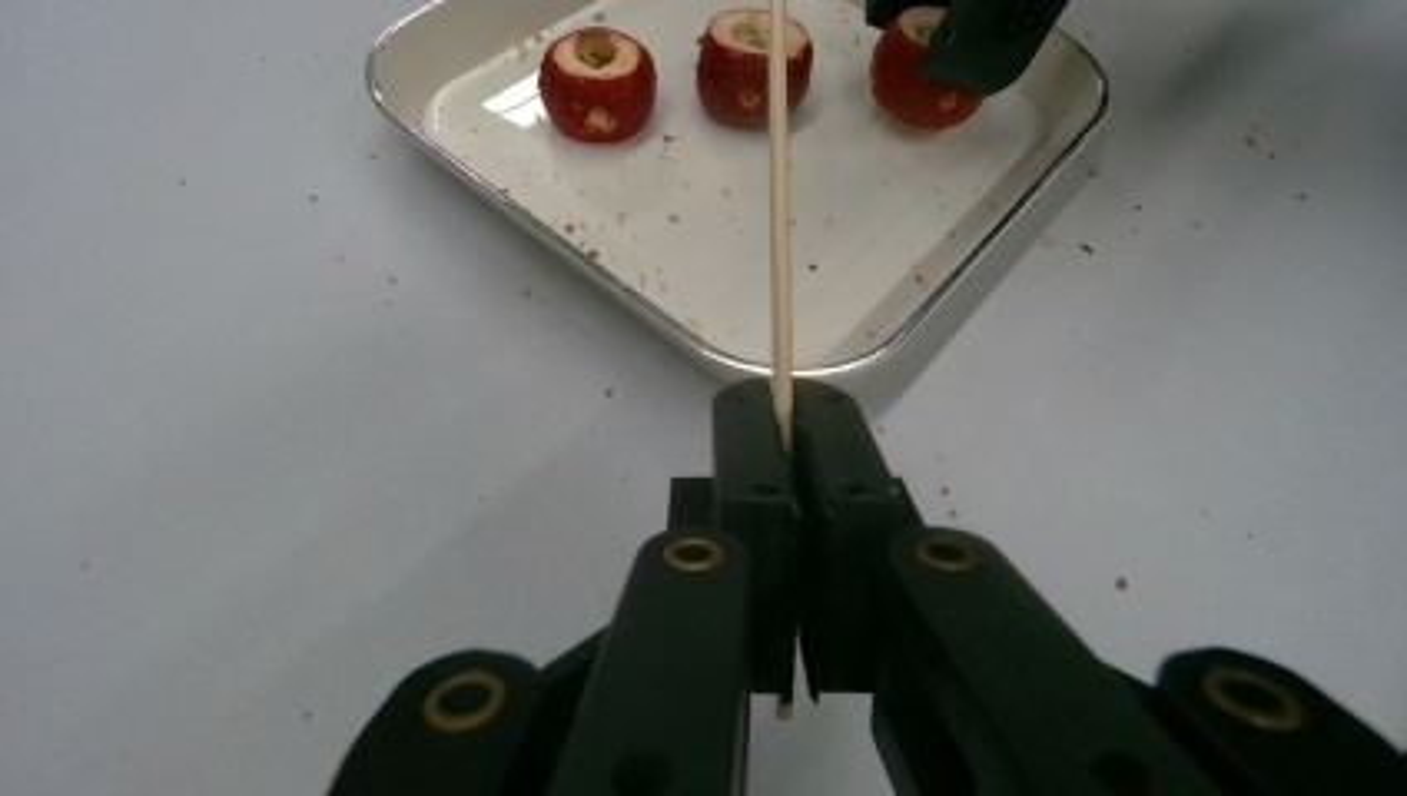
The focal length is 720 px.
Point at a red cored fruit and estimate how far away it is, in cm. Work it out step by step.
Position in the image: (598, 64)
Edges: (539, 84), (655, 84)
Apparent size = 655 - 539 = 116 px
True size: about 2.9 cm
Depth = focal length * true size / apparent size = 720 * 2.9 / 116 = 18.0 cm
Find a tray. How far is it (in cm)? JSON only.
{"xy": [920, 207], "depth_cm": 18.2}
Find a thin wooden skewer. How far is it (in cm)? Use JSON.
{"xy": [784, 389], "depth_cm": 9.4}
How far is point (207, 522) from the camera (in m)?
0.133
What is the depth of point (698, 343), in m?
0.136
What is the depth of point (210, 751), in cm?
11.4
